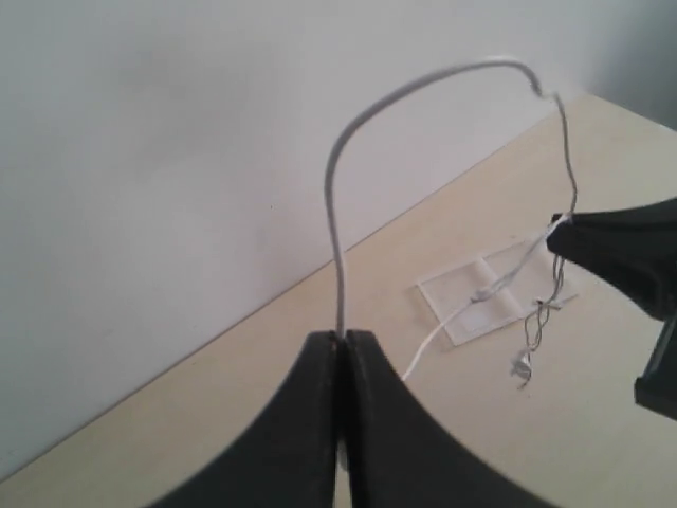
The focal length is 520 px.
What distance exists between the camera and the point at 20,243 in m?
0.463

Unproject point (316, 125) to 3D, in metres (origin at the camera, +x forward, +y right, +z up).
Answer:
(0.592, -0.023, 0.119)

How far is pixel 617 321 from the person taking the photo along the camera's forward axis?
66.0cm

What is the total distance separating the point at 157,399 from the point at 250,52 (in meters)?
0.450

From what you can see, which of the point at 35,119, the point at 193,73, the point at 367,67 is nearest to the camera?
the point at 35,119

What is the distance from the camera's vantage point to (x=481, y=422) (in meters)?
0.597

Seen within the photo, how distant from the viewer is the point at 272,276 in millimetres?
711

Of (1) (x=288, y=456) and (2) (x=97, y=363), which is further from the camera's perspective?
(2) (x=97, y=363)

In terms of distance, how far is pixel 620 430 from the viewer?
1.882 feet

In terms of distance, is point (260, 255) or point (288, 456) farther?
point (260, 255)

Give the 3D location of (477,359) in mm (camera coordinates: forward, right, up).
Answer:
(649, 174, -160)

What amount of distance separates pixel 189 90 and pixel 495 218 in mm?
507

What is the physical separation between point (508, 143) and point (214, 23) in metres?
0.598

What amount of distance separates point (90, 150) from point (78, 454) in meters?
0.402

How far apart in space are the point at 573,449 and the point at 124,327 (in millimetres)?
515

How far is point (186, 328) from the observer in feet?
2.192

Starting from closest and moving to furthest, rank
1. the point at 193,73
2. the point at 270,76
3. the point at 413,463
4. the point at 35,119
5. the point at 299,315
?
the point at 413,463, the point at 35,119, the point at 193,73, the point at 270,76, the point at 299,315

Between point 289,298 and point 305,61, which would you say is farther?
point 289,298

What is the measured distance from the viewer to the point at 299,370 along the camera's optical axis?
0.095 meters

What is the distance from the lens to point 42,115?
0.410m

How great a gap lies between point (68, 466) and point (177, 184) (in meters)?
0.381

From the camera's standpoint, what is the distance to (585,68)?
895 millimetres

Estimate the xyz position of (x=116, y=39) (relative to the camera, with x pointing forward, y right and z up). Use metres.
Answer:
(0.409, -0.171, 0.148)
